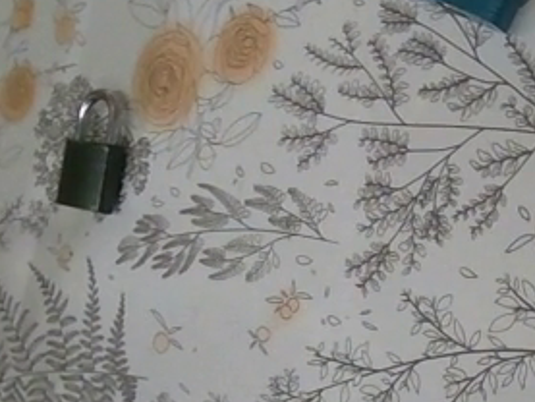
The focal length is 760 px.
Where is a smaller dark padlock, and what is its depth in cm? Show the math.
Location: (91, 171)
Edges: (85, 210), (108, 90)
Size in pixels = √((108 - 85)² + (210 - 90)²) = 122 px
True size ≈ 5.2 cm
Distance from the camera = focal length · true size / size in pixels = 760 · 5.2 / 122 = 32.4 cm
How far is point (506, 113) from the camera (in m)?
0.22
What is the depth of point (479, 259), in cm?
21.8
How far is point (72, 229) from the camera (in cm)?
32.7
